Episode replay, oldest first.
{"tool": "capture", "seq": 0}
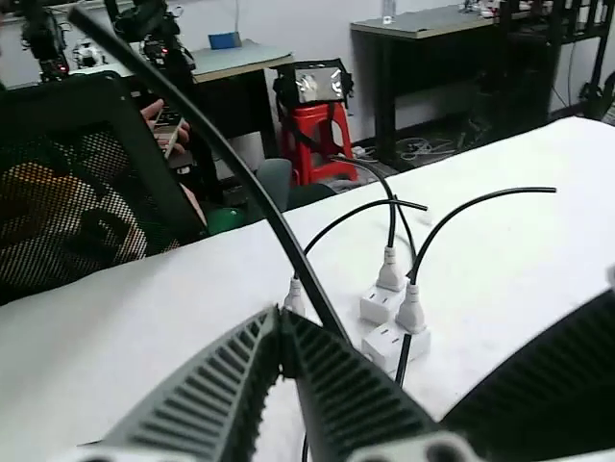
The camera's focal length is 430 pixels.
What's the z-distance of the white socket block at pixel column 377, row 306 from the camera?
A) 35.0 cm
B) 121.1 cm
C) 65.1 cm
A
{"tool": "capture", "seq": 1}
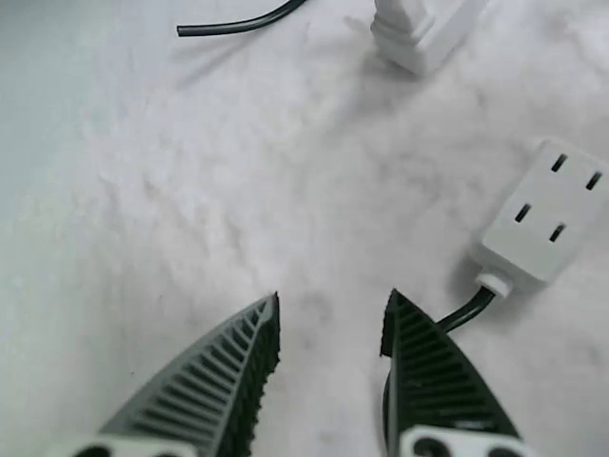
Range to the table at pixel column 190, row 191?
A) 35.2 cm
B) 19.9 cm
B
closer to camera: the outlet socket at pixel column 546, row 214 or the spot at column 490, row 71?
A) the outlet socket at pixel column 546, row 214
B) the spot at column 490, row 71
A
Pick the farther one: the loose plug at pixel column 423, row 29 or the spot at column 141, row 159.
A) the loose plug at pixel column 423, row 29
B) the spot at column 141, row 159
B
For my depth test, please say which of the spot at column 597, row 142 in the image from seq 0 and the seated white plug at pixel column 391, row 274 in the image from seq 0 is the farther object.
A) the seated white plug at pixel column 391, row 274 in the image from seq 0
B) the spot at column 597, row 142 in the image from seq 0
B
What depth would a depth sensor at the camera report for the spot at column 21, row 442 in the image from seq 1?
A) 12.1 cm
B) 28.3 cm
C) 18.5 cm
C
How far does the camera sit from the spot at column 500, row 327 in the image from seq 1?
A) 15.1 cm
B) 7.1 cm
A
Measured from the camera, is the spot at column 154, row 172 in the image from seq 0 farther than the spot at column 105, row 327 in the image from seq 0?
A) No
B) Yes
B
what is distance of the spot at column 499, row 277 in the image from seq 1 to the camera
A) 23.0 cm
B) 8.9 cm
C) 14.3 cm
C
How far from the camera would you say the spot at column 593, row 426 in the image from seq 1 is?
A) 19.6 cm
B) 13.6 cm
B
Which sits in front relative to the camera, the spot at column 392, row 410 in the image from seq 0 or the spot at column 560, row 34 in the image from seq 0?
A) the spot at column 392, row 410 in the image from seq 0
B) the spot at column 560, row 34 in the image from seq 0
A
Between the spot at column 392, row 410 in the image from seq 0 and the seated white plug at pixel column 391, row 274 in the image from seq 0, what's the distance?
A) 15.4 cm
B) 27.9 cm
B
